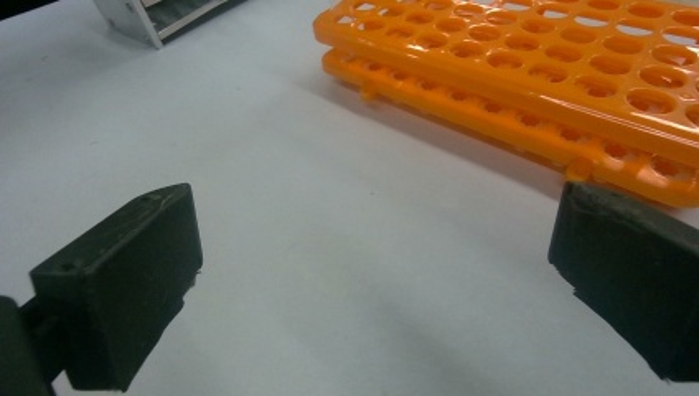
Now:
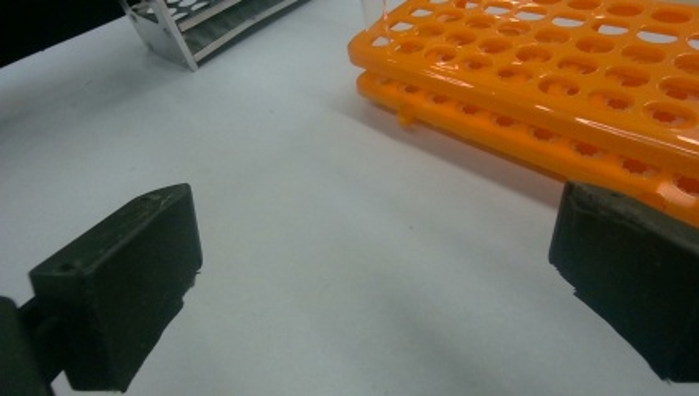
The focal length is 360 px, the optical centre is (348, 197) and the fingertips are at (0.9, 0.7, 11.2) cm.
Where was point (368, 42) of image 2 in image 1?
[333, 20]
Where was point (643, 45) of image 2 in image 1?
[622, 37]
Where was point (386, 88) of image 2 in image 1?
[351, 65]
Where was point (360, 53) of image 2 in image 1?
[327, 31]
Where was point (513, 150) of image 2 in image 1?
[472, 124]
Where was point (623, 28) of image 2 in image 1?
[603, 21]
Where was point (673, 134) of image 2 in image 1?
[660, 120]
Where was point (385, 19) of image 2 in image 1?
[350, 1]
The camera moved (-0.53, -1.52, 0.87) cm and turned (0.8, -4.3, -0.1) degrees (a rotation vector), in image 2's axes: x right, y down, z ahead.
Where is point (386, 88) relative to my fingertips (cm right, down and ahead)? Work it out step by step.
Same point in image 1: (351, 65)
Lens distortion: small
With the camera's turn undone = (351, 65) rotated by (-0.8, 4.3, 0.1) degrees = (378, 70)
Disparity in y = 70 - 88 = -18 px
Pixels from centre = 70 - 197 = -127 px
Depth = (focal length * move down - pixels from centre * move ahead) / disparity = (360 * (-1.52) - (-127) * 0.87) / (-18) = (-547.2 - (-110.49)) / (-18) = -436.71 / (-18) = 24.3 cm
Right of the camera = (x - centre x) * depth / focal length = (386 - 348) * 24.3 / 360 = 2.6 cm
Down from the camera = (y - centre y) * depth / focal length = (88 - 197) * 24.3 / 360 = -7.4 cm
From the fingertips = (right, down, depth) - fingertips = (2.6, -7.4, 24.3) - (0.9, 0.7, 11.2) = (1.7, -8.1, 13.1) cm
Between the fingers? no
